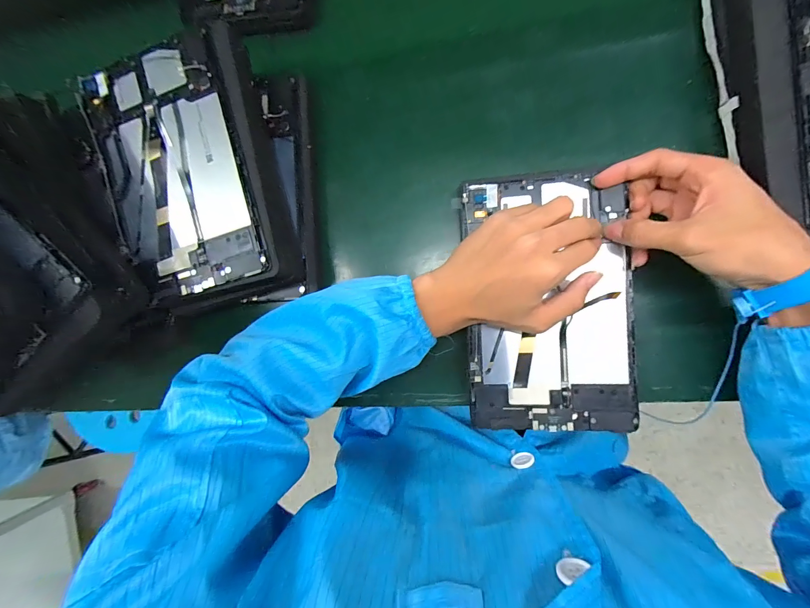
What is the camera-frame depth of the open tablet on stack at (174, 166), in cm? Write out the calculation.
Opposite edges: (139, 53), (213, 288)
True span across the line of sight ≈ 23.7 cm
Apparent span = √((213 - 139)² + (288 - 53)²) = 246 px
Focal length ≈ 350 px
Distance = focal length × true span / apparent span = 350 × 23.7 / 246 = 33.7 cm
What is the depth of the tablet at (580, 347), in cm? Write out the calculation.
Opposite edges: (542, 174), (556, 430)
True span across the line of sight ≈ 24.5 cm
Apparent span = √((556 - 542)² + (430 - 174)²) = 256 px
Distance = focal length × true span / apparent span = 350 × 24.5 / 256 = 33.5 cm
